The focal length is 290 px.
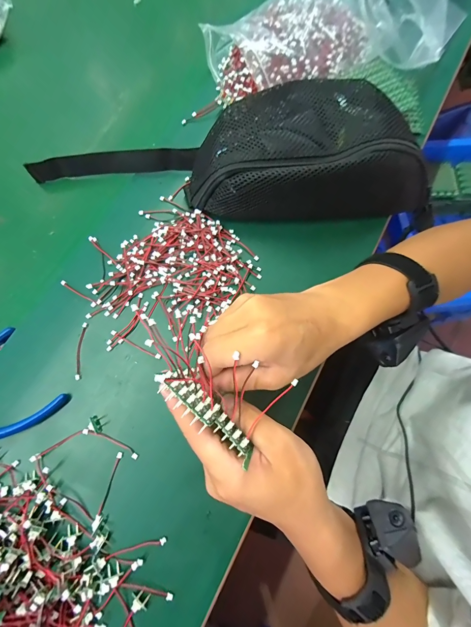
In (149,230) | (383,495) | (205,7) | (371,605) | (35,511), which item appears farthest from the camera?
(205,7)

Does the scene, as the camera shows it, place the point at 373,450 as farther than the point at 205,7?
No

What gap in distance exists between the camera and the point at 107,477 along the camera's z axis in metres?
0.268

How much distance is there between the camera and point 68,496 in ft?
0.855

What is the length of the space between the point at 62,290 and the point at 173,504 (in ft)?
0.795

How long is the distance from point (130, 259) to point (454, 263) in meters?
0.314

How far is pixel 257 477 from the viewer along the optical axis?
0.618 ft

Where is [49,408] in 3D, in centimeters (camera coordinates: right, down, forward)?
(-17.5, 9.0, 27.4)

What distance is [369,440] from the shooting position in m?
0.411

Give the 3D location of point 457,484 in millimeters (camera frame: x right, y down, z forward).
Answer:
(208, 161, 272)

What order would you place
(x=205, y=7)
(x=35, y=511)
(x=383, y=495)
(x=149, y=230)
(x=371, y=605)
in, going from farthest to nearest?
(x=205, y=7) > (x=383, y=495) > (x=149, y=230) > (x=35, y=511) > (x=371, y=605)

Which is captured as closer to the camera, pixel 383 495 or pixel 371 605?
pixel 371 605

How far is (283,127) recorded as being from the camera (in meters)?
0.304

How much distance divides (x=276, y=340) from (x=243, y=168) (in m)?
0.186

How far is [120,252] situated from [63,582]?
29.8 cm

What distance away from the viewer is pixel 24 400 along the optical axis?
27.8 cm

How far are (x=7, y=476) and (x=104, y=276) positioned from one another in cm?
20.8

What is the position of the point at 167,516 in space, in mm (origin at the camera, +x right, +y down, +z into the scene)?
(-61, 184, 263)

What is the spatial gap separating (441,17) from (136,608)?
71.0 cm

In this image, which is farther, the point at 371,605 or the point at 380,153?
the point at 380,153

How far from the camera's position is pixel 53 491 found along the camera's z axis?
0.850 feet

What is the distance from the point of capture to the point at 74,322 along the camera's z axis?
304 mm

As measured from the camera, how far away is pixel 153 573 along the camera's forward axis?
0.249 m
